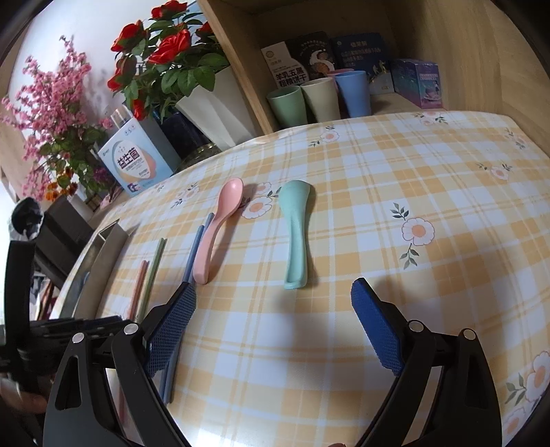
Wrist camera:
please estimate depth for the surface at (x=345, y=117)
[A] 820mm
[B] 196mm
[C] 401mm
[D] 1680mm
C
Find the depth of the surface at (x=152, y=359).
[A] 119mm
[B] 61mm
B
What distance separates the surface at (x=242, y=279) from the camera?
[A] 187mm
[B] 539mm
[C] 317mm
A
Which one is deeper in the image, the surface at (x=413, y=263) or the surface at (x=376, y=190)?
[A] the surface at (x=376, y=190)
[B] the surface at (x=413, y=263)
A
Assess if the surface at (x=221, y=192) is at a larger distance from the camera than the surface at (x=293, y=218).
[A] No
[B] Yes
B
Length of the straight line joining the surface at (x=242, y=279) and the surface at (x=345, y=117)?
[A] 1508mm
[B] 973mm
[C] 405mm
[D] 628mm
C
